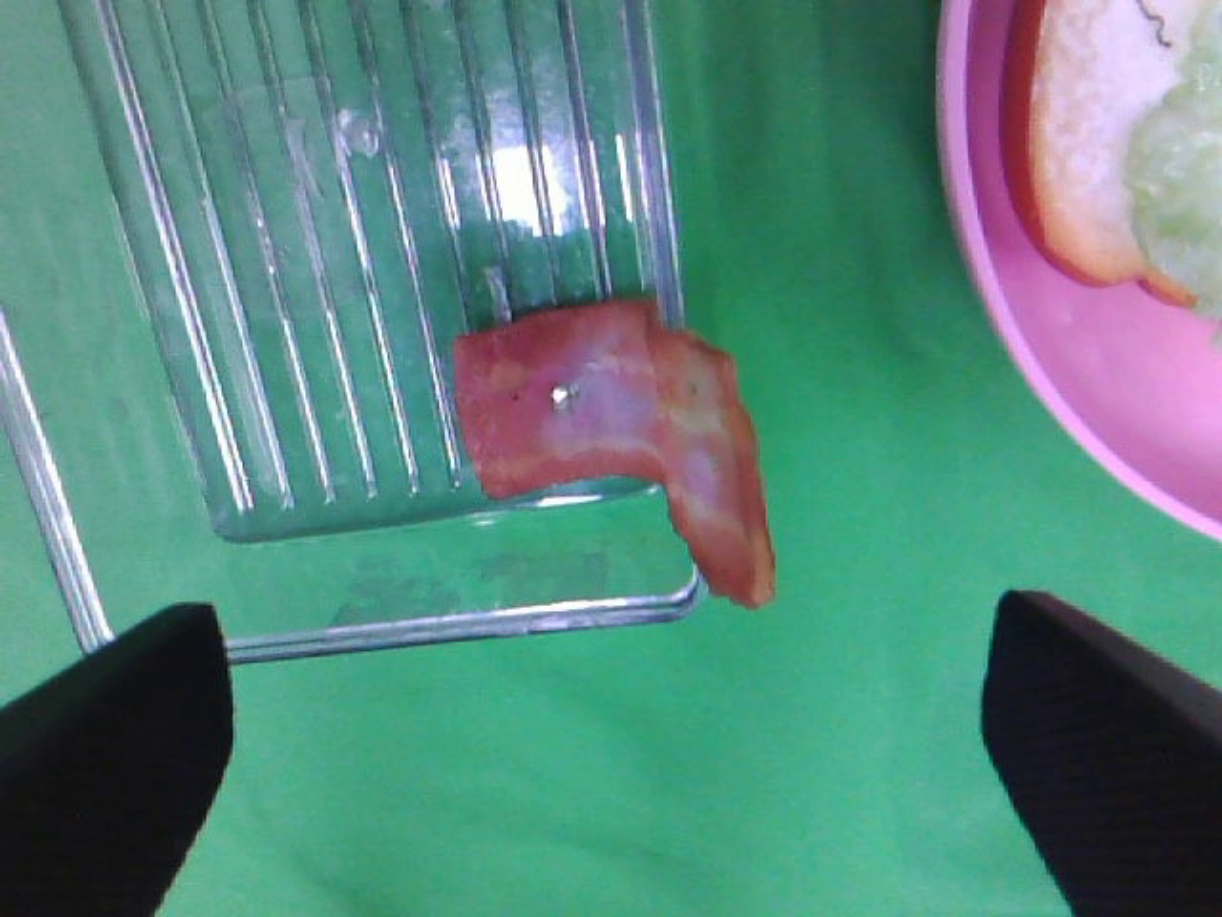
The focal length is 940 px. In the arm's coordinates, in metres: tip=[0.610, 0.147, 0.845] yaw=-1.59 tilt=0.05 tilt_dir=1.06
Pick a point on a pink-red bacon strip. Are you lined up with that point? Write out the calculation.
Pink-red bacon strip: at (575, 392)
Spot straight below the gripper: (620, 400)
Error right in the picture ≈ -0.011 m
Error up in the picture ≈ 0.002 m
Picture right, in the arm's axes = (cos(yaw), sin(yaw)) = (cos(-1.59), sin(-1.59)) = (-0.019, -1.000)
Picture up, in the arm's axes = (-sin(yaw), cos(yaw)) = (1.000, -0.019)
Move = error right × picture right + error up × picture up = -0.011 × (-0.019, -1.000) + 0.002 × (1.000, -0.019) = (0.002, 0.011) m
Goal = tip + move = (0.610, 0.147) + (0.002, 0.011) = (0.612, 0.158) m
Length of the move = √(0.002² + 0.011²) = 0.011 m
Lined up (within 0.02 m)? 0.011 < 0.02, so yes
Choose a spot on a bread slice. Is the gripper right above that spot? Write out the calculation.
Bread slice: at (1093, 65)
Spot straight below the gripper: (620, 400)
Error right in the picture ≈ 0.087 m
Error up in the picture ≈ 0.075 m
Picture right, in the arm's axes = (cos(yaw), sin(yaw)) = (cos(-1.59), sin(-1.59)) = (-0.019, -1.000)
Picture up, in the arm's axes = (-sin(yaw), cos(yaw)) = (1.000, -0.019)
Move = error right × picture right + error up × picture up = 0.087 × (-0.019, -1.000) + 0.075 × (1.000, -0.019) = (0.073, -0.088) m
Goal = tip + move = (0.610, 0.147) + (0.073, -0.088) = (0.683, 0.059) m
Length of the move = √(0.073² + (-0.088)²) = 0.114 m
Lined up (within 0.02 m)? 0.114 ≥ 0.02, so no
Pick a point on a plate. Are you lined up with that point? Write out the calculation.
Plate: at (1121, 363)
Spot straight below the gripper: (620, 400)
Error right in the picture ≈ 0.109 m
Error up in the picture ≈ 0.015 m
Picture right, in the arm's axes = (cos(yaw), sin(yaw)) = (cos(-1.59), sin(-1.59)) = (-0.019, -1.000)
Picture up, in the arm's axes = (-sin(yaw), cos(yaw)) = (1.000, -0.019)
Move = error right × picture right + error up × picture up = 0.109 × (-0.019, -1.000) + 0.015 × (1.000, -0.019) = (0.013, -0.109) m
Goal = tip + move = (0.610, 0.147) + (0.013, -0.109) = (0.623, 0.038) m
Length of the move = √(0.013² + (-0.109)²) = 0.110 m
Lined up (within 0.02 m)? 0.110 ≥ 0.02, so no
